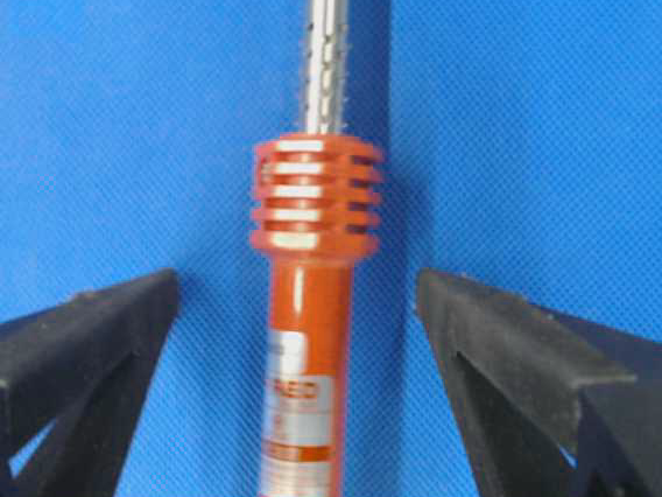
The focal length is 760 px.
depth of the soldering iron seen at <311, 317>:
147 mm
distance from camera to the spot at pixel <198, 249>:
160 mm
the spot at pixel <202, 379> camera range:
160 mm
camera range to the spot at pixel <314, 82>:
153 mm
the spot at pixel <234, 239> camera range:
159 mm
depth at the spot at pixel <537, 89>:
157 mm
